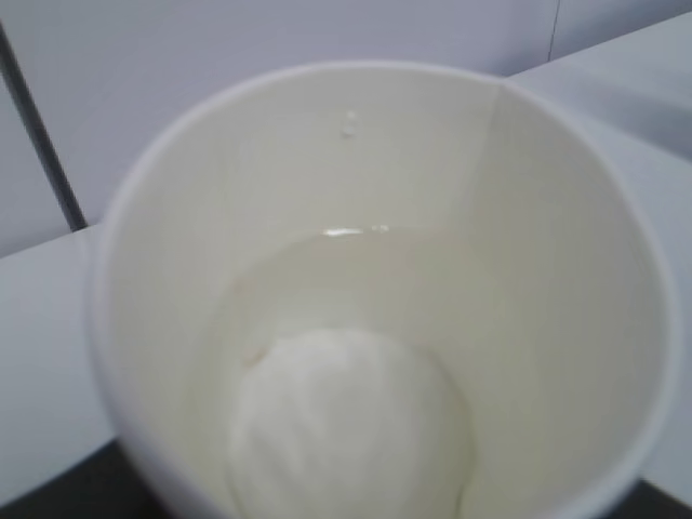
Operator: how far is the point at (4, 56) from the point at (677, 110) in real life
Options: 0.602 metres | 0.403 metres
Robot: 0.403 metres
Operator: Can you tell how far the point at (646, 23) is from the camera?
Options: 2.488 metres | 0.530 metres | 1.149 metres | 0.245 metres
Robot: 0.530 metres
Operator: depth from camera for the point at (454, 25)
Options: 0.386 metres | 1.468 metres | 0.752 metres | 2.864 metres
Robot: 0.386 metres
Operator: what is distance between the point at (646, 23) and the point at (634, 175)
Options: 0.312 metres | 0.473 metres | 0.716 metres
Robot: 0.312 metres
Operator: which is deeper the point at (677, 110) or the point at (44, 378)
Options: the point at (44, 378) | the point at (677, 110)
Robot: the point at (677, 110)
Operator: Which is nearest the camera out of the point at (44, 245) and the point at (4, 56)?
Options: the point at (44, 245) | the point at (4, 56)
Robot: the point at (4, 56)
Operator: is the camera less than 0.74 metres away from the point at (634, 175)
Options: No | Yes
Robot: Yes
